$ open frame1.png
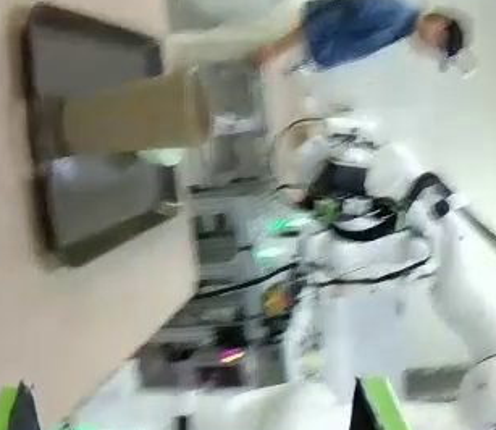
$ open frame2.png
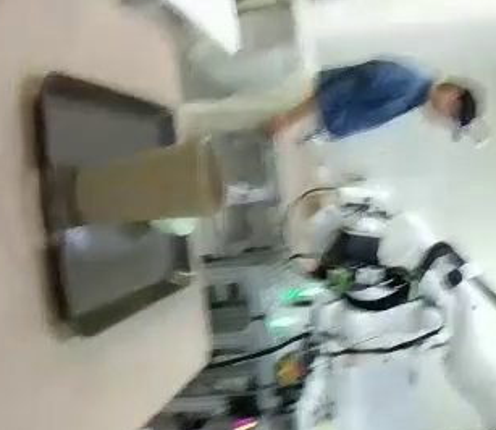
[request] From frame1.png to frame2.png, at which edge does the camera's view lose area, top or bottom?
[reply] bottom
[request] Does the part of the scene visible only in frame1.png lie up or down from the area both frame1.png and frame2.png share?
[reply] down
